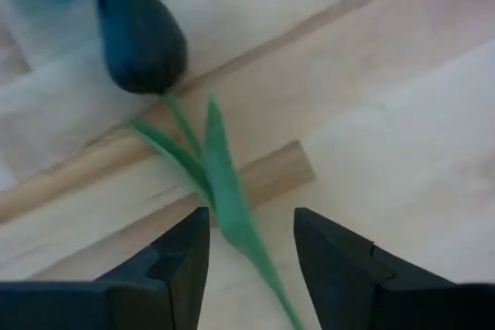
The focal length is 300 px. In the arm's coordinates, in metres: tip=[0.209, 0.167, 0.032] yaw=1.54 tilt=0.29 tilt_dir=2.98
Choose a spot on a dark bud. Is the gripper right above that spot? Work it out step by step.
Dark bud: pixel (143, 50)
Going straight down, the gripper lands at: (244, 201)
Error right in the picture ≈ -0.042 m
Error up in the picture ≈ 0.065 m
Picture right, in the arm's axes = (cos(yaw), sin(yaw)) = (cos(1.54), sin(1.54)) = (0.031, 1.000)
Picture up, in the arm's axes = (-sin(yaw), cos(yaw)) = (-1.000, 0.031)
Move = error right * picture right + error up * picture up = -0.042 * (0.031, 1.000) + 0.065 * (-1.000, 0.031) = (-0.066, -0.040) m
Target = tip + move = (0.209, 0.167) + (-0.066, -0.040) = (0.143, 0.127) m
Distance to move = sqrt((-0.066)^2 + (-0.040)^2) = 0.077 m
Lined up (within 0.02 m)? 0.077 >= 0.02, so no
